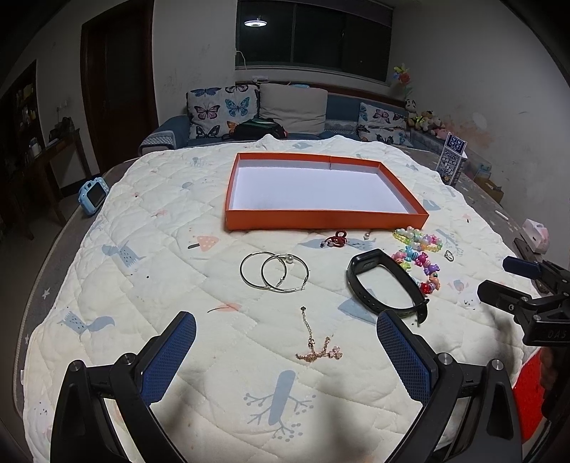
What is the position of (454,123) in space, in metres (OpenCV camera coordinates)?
(1.693, -1.250, 1.441)

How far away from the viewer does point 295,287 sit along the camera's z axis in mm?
219

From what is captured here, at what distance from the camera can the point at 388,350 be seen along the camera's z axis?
0.300 feet

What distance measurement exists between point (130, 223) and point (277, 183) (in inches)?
9.90

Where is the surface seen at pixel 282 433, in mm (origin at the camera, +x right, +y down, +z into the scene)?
(-2, 137, 119)

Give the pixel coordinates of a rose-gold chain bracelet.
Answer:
(311,357)

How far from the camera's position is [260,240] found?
0.864ft

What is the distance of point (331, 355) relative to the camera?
0.548 ft

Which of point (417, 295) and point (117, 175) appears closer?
point (417, 295)

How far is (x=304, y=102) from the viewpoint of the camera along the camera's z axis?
160.1cm

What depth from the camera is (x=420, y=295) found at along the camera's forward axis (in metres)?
0.200

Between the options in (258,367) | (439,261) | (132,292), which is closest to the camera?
(258,367)

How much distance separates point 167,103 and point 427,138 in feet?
8.443

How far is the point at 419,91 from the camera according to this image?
1.708 metres

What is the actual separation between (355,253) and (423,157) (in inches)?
24.63

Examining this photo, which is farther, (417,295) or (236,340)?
(417,295)

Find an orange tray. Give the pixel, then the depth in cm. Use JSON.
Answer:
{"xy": [321, 215], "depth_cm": 26.9}

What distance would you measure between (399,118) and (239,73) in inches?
71.02

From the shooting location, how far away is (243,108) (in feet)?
5.071

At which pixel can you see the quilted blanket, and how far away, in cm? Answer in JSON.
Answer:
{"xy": [150, 220], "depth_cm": 28.3}
